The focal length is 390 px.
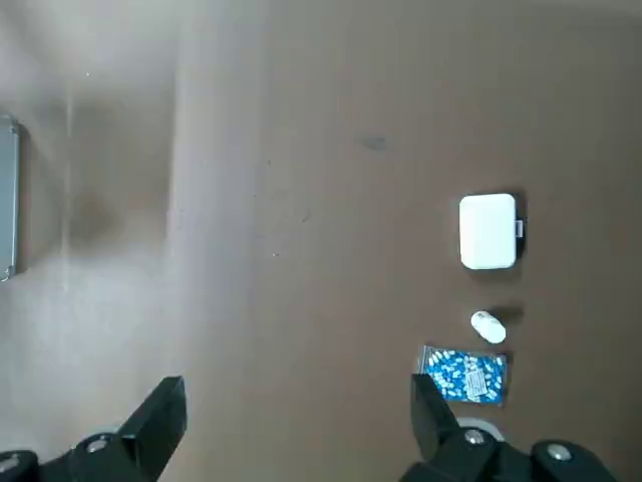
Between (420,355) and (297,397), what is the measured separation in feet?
0.69

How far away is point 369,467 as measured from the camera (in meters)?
0.64

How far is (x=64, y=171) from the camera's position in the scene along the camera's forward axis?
59.4cm

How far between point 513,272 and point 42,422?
80.9cm

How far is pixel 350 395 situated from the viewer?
2.064 ft

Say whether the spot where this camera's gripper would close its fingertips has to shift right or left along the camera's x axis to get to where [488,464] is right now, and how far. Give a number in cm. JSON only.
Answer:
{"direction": "right", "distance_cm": 4.6}

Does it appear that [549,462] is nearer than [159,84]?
Yes

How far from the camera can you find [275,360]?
0.62 meters

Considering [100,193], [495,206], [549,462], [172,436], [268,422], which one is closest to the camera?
[549,462]

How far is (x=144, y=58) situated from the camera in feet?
1.87

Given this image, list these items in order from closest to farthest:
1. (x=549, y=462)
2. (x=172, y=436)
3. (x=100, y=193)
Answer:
(x=549, y=462), (x=172, y=436), (x=100, y=193)

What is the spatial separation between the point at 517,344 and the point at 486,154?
303mm

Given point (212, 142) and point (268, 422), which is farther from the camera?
point (268, 422)

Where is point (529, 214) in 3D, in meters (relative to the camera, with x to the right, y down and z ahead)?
(0.313, -0.043, 0.585)

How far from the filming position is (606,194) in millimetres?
579

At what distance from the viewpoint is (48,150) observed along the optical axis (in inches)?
23.25

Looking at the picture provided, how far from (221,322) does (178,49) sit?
418 mm

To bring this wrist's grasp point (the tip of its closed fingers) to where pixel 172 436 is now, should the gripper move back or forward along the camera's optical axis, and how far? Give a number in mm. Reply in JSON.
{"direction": "back", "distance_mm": 27}

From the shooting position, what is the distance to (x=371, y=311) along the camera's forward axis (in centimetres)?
61.1

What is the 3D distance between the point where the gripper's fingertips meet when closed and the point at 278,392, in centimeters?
51.6

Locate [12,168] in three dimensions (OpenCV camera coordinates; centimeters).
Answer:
(-46.7, -11.2, 58.1)

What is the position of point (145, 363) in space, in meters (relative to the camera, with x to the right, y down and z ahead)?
(-0.289, 0.197, 0.632)

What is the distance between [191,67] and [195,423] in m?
0.56

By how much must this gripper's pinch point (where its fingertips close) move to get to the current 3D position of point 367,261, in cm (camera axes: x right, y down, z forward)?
(7.8, -2.6, 44.5)

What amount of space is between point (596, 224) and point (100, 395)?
2.742 ft

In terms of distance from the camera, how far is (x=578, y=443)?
63.0cm

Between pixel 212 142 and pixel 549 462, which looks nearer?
pixel 549 462
